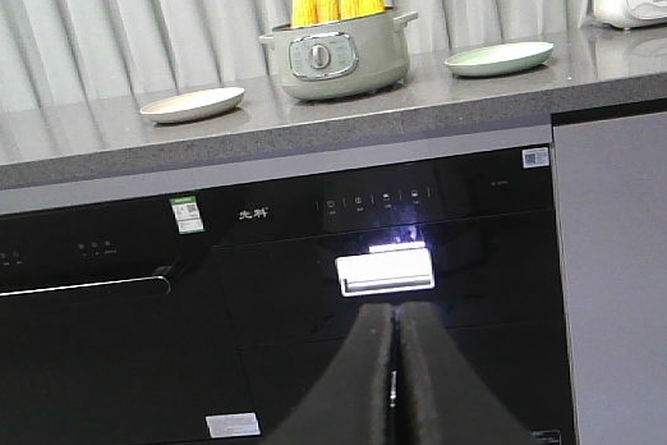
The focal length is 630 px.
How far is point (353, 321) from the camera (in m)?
1.127
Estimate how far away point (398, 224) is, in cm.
105.4
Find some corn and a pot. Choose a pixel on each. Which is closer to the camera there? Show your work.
Corn: pixel (304, 14), depth: about 118.8 cm
Pot: pixel (344, 58), depth: about 106.2 cm
Comparison: 106.2 < 118.8
Closer to the camera: pot
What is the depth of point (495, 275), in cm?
107.2
